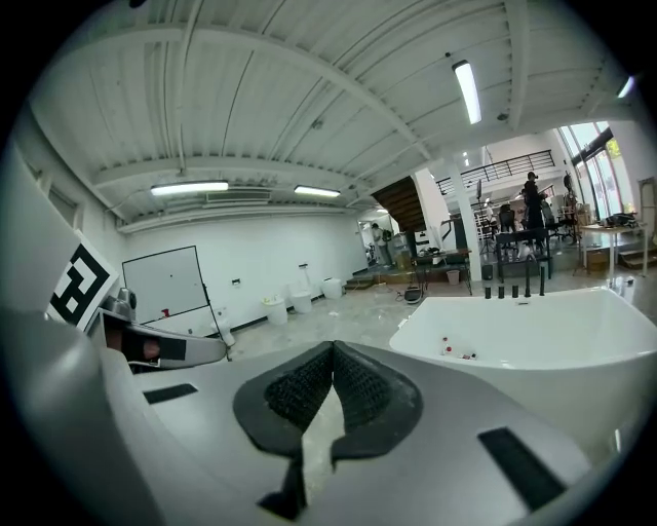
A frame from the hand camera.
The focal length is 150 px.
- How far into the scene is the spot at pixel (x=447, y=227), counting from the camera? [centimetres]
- 340.0 centimetres
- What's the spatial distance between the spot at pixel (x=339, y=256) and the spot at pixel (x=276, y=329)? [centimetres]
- 318.5 centimetres
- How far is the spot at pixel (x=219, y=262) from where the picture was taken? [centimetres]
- 298.9 centimetres
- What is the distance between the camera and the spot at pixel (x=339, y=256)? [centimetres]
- 528.5 centimetres
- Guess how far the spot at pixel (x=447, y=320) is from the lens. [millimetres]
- 1046 millimetres
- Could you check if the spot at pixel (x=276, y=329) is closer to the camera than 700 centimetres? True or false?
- True
